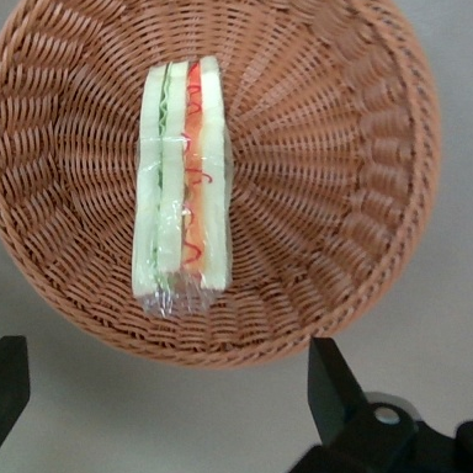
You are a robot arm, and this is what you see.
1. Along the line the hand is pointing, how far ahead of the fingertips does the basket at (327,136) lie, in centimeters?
roughly 17.5 cm
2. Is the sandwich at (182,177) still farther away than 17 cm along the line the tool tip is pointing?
nope
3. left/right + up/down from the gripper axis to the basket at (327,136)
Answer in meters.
right: 0.095 m, up: 0.062 m
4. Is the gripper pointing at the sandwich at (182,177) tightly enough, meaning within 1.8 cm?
nope
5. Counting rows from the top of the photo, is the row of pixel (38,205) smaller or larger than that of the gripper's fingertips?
smaller
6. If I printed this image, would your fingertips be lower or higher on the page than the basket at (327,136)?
lower
